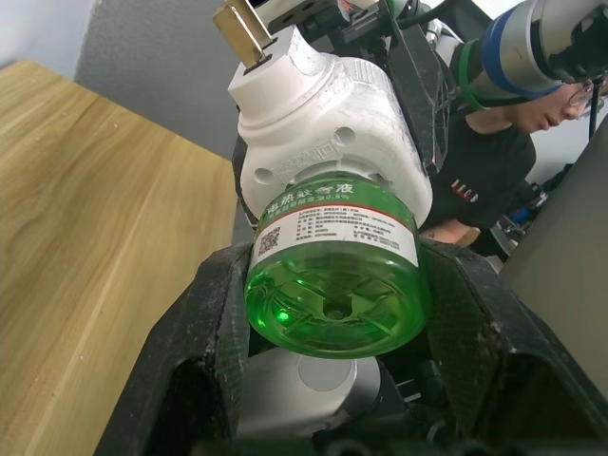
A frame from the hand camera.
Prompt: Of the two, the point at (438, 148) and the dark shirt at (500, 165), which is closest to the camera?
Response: point at (438, 148)

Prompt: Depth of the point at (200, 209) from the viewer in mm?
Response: 432

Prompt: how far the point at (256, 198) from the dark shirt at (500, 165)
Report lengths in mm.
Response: 904

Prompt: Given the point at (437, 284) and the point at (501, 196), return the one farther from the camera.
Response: point at (501, 196)

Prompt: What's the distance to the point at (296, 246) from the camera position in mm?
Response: 77

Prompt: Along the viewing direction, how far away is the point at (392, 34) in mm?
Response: 131

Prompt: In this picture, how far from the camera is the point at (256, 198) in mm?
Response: 111

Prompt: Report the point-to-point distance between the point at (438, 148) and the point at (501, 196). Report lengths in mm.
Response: 939

